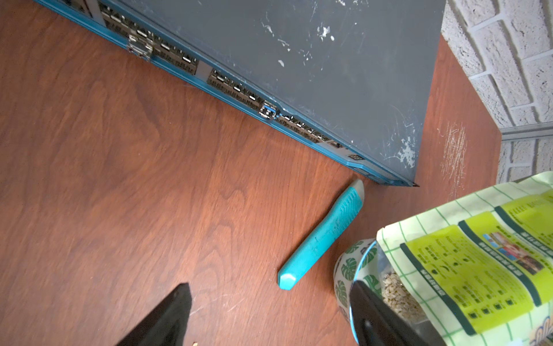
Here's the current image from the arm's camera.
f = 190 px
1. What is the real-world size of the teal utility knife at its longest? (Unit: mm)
about 153 mm
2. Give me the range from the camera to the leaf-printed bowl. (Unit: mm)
about 201 mm
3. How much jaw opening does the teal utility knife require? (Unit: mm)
about 27 mm
